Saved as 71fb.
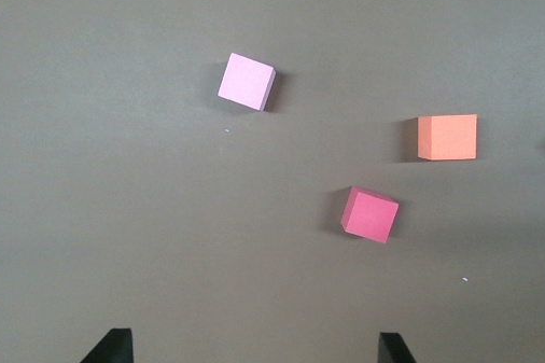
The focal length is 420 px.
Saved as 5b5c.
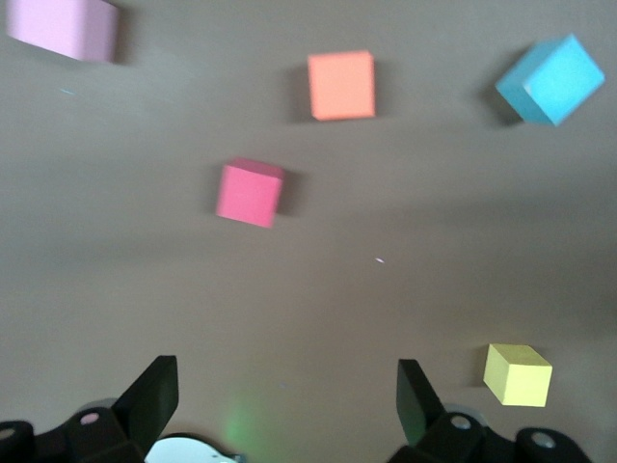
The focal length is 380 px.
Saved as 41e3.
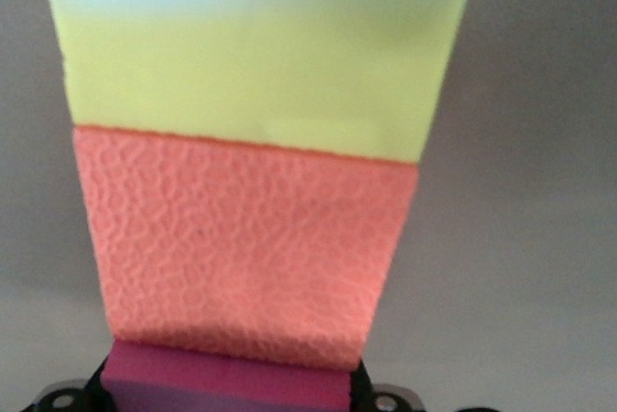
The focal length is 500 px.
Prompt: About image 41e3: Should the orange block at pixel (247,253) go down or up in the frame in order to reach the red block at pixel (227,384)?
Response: Down

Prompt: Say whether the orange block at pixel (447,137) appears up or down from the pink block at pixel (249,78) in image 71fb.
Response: Down

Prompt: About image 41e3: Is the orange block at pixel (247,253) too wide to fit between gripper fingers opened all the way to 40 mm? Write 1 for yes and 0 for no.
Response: 1

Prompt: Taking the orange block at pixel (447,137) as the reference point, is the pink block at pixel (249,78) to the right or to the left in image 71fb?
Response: Left

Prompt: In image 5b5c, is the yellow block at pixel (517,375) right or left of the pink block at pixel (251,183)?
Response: Right

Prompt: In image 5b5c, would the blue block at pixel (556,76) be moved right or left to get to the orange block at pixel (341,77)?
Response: Left

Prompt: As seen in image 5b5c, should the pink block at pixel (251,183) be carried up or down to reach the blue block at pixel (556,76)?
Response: Up

